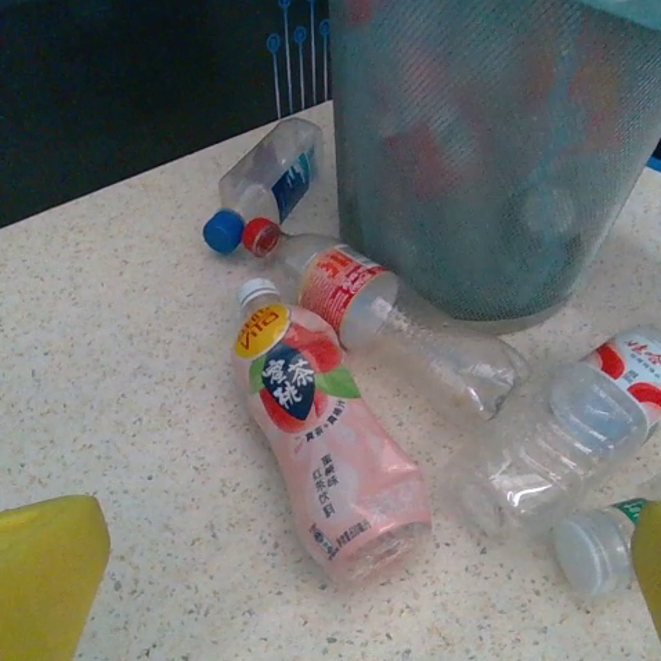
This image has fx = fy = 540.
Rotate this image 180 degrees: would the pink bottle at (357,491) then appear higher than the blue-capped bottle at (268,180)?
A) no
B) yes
B
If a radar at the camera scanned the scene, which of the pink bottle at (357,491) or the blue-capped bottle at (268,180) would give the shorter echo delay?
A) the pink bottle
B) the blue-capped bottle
A
